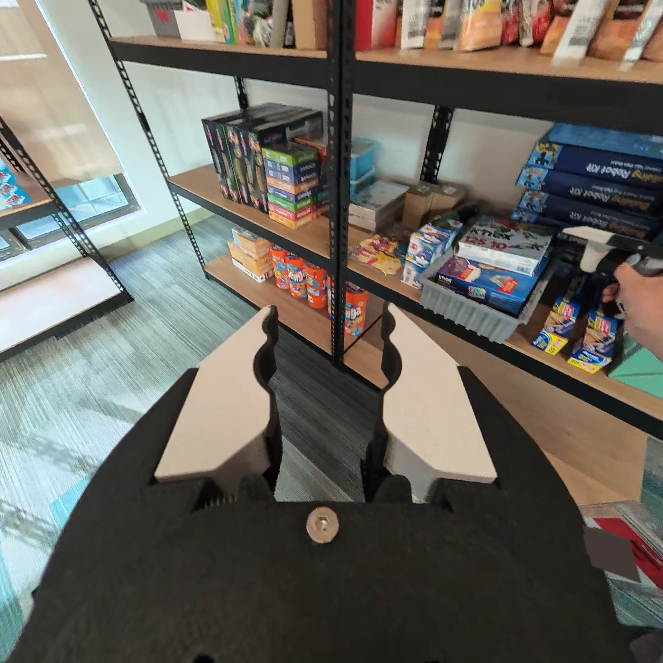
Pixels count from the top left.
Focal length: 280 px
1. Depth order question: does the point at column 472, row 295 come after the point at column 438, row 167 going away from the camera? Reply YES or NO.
NO.
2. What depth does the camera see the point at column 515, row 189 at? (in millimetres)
1029 millimeters.
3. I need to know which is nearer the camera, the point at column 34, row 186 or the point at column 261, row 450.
The point at column 261, row 450.
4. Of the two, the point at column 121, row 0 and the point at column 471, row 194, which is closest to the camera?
The point at column 471, row 194.
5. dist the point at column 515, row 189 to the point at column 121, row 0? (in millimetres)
2418 millimeters.
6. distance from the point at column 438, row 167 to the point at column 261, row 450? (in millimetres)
1381 millimeters.
